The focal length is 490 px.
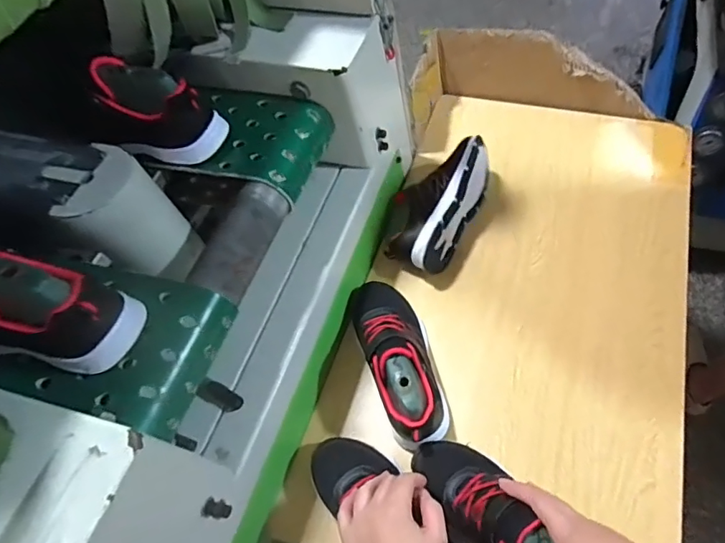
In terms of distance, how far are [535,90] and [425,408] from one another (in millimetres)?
637

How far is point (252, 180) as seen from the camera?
0.590 meters

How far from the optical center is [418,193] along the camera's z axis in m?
0.765

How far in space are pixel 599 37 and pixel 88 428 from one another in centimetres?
244.2

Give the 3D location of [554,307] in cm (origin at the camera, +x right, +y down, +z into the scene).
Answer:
(28.7, 5.4, 69.3)

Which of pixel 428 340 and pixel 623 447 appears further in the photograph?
pixel 428 340

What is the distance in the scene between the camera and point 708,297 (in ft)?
4.569

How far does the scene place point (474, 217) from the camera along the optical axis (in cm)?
79.0

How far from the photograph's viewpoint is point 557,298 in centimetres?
70.0

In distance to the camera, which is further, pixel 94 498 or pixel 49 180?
pixel 49 180

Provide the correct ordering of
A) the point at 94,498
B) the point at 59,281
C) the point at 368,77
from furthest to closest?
the point at 368,77
the point at 59,281
the point at 94,498

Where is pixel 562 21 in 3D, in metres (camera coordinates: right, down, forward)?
(0.952, -1.189, 2.215)

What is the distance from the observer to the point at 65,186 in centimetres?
55.9

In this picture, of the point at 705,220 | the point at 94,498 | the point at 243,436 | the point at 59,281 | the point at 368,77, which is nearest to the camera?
the point at 94,498

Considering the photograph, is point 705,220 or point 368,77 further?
point 705,220

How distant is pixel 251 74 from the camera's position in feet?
2.180

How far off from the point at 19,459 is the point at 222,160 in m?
0.354

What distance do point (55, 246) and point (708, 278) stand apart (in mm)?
1644

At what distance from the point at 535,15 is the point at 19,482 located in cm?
262.0

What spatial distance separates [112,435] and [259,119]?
1.313ft

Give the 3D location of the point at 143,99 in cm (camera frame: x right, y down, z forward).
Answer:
(-23.6, -19.0, 59.2)

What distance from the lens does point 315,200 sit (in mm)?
725

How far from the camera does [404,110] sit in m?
0.801
